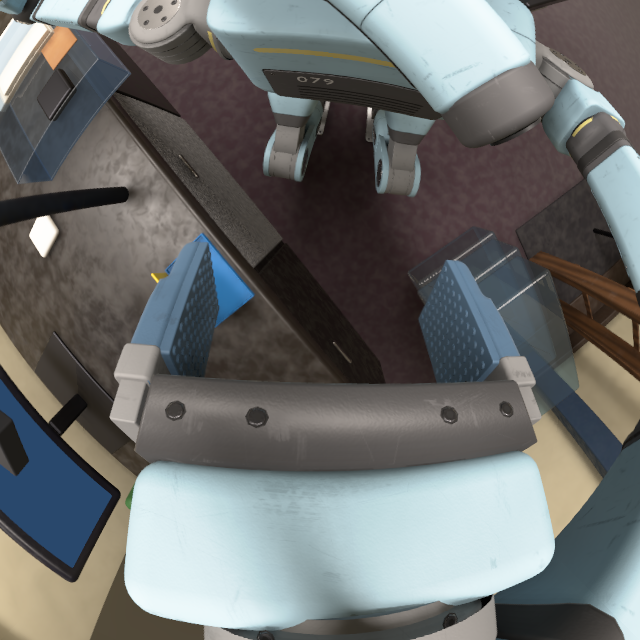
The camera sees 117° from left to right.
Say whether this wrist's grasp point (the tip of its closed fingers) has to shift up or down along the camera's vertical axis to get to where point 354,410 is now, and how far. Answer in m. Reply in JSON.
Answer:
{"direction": "down", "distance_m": 0.035}

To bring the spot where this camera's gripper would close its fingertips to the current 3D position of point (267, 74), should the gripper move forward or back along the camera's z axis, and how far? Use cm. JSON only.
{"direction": "forward", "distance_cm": 21.7}

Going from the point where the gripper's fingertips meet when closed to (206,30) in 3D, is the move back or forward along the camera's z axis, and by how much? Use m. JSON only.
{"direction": "forward", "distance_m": 0.127}

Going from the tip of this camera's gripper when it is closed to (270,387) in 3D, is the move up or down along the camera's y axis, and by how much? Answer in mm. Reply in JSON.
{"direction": "down", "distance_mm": 30}

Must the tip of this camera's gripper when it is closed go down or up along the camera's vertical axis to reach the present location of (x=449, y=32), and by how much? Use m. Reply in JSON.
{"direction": "up", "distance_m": 0.159}

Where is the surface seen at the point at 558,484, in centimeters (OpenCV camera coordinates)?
(108.4, 74.8, 99.0)

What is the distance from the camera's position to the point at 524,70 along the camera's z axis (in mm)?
118

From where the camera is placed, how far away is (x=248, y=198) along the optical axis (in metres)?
1.218

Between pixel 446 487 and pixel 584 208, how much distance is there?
6.477 feet

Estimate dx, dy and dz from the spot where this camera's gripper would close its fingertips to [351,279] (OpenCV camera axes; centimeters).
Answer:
(14.6, -17.7, 134.0)

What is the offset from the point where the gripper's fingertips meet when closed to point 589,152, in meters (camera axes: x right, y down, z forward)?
(0.319, -0.185, 0.106)

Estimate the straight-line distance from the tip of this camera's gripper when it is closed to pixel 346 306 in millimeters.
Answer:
1400

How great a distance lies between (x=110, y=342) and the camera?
746 millimetres

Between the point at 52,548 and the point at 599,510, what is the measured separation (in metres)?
1.022

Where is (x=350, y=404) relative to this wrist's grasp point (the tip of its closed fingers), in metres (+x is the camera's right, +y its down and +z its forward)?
(0.004, 0.034, -0.065)

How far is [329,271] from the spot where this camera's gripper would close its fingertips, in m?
1.346

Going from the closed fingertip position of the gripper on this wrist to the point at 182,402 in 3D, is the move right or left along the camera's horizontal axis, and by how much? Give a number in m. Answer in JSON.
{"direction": "left", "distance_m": 0.033}

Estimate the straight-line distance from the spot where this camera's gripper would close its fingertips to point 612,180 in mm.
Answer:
364

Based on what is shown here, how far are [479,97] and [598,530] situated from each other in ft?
0.746

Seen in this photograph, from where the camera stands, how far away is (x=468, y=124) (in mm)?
160
